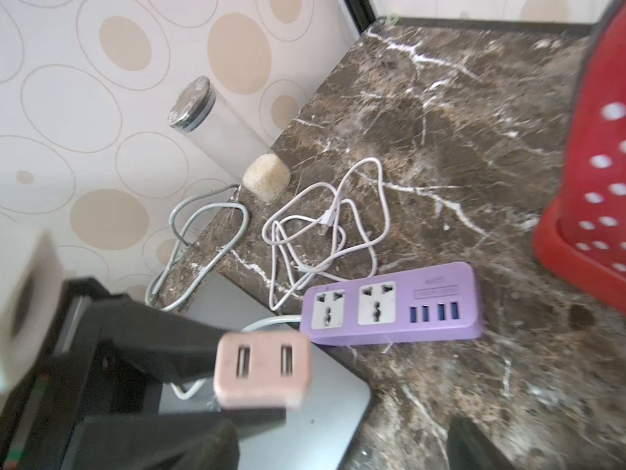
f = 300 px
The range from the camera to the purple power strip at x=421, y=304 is 23.4 cm.
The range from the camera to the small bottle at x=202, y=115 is 34.0 cm.
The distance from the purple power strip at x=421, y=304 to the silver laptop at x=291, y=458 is 16.6 cm.
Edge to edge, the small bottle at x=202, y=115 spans 5.9 cm.
